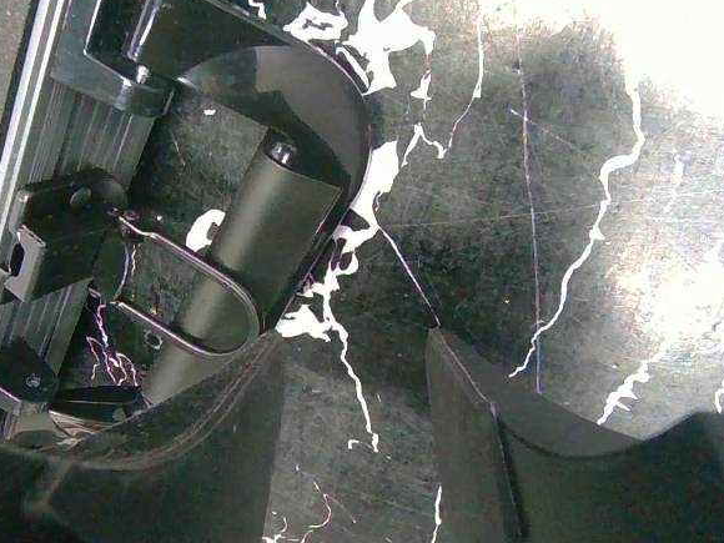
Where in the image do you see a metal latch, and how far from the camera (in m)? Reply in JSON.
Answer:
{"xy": [64, 226], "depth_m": 0.124}

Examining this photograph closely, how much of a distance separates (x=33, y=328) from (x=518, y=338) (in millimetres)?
139

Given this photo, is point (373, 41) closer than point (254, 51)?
No

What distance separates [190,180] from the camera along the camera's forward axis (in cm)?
16.1

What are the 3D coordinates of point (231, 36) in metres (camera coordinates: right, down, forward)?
(-0.026, -0.046, 0.105)

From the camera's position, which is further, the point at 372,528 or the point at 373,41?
the point at 372,528

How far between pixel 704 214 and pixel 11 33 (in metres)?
0.149

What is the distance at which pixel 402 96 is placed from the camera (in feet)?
0.441

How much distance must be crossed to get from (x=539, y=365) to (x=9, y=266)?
0.134 m

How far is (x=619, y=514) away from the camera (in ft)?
0.155

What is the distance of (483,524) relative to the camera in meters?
0.084

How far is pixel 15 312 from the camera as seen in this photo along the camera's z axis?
0.144m

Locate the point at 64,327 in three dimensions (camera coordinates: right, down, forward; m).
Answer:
(-0.095, 0.018, 0.171)

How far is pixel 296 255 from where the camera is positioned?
0.140 meters

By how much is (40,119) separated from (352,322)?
0.093 m

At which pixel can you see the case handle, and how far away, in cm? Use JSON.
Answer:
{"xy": [257, 214], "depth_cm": 13.2}

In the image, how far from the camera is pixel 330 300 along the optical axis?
16.0 cm

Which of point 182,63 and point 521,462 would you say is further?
point 182,63

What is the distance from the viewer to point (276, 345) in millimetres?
136
